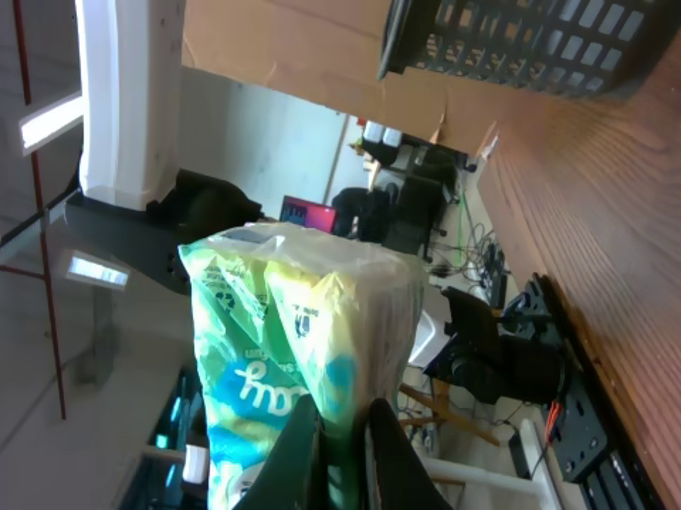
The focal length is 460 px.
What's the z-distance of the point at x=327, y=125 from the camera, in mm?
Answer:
About 3924 millimetres.
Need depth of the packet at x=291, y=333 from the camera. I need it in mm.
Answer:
About 85 millimetres.
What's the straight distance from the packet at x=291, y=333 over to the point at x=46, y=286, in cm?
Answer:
About 463.7 centimetres.
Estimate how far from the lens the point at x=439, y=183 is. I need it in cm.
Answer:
About 360.5 centimetres.
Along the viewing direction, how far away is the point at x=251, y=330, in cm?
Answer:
About 9.6 centimetres.
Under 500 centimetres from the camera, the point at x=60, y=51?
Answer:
Yep.
